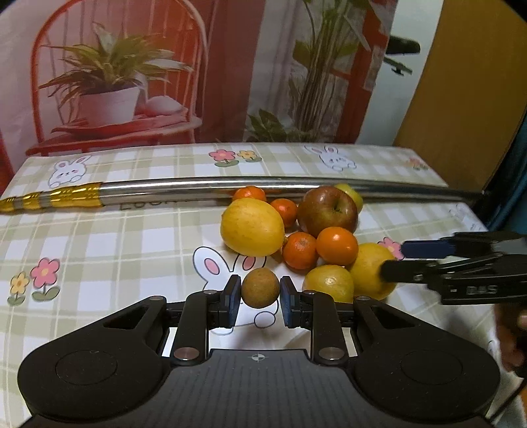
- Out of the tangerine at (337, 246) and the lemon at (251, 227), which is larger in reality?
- the lemon
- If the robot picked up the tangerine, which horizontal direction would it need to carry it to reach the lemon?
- left
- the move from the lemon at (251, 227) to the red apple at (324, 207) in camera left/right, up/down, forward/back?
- 7.1 centimetres to the right, 2.0 centimetres up and 1.8 centimetres forward
